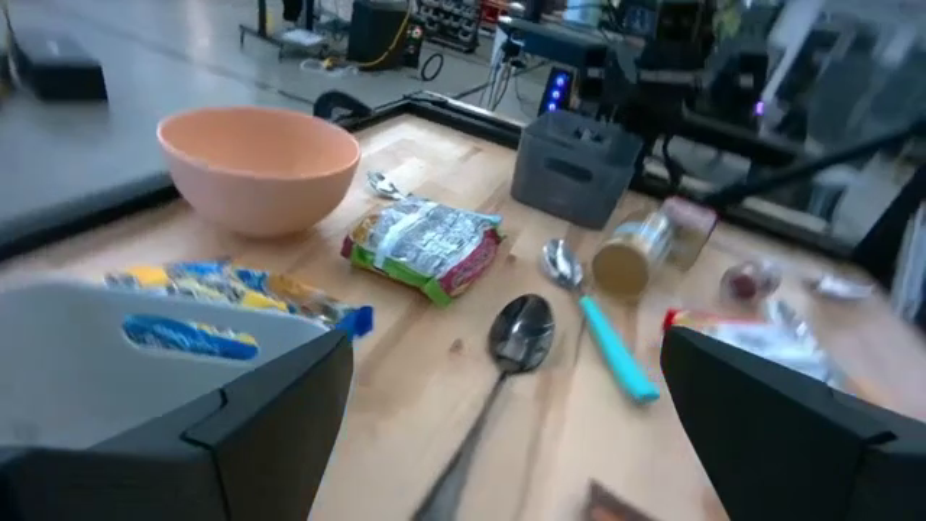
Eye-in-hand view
Suppose the white container @ x=88, y=384 gets flicked horizontally so it crosses the whole picture before leaving. Does it go left or right?
right
Which of the image's two halves, right or left, should you print if you want the part of the white container @ x=88, y=384 out of the print?
right
